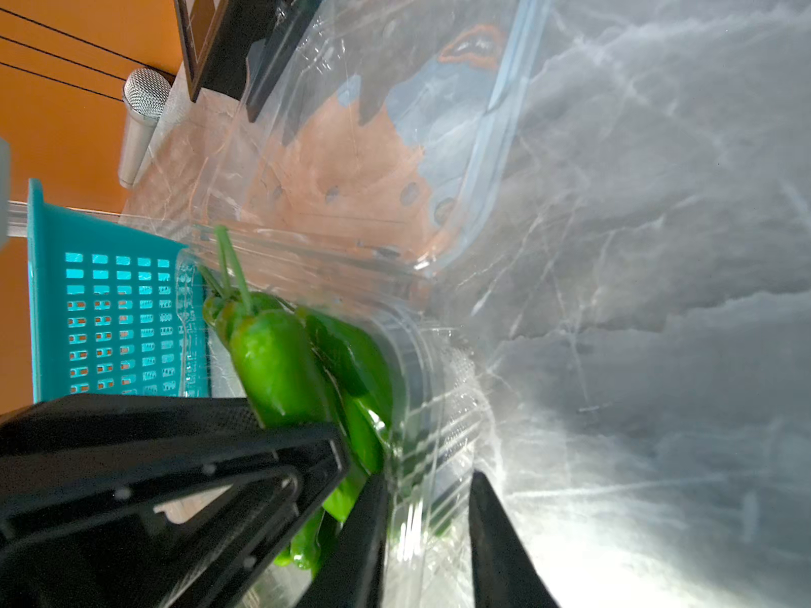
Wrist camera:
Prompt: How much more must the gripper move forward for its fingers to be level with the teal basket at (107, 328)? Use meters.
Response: 0.153

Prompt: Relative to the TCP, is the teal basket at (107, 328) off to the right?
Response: no

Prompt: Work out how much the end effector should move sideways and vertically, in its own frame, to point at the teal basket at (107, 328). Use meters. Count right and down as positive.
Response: (-0.240, 0.045)

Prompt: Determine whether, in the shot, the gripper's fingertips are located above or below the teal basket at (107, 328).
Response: below

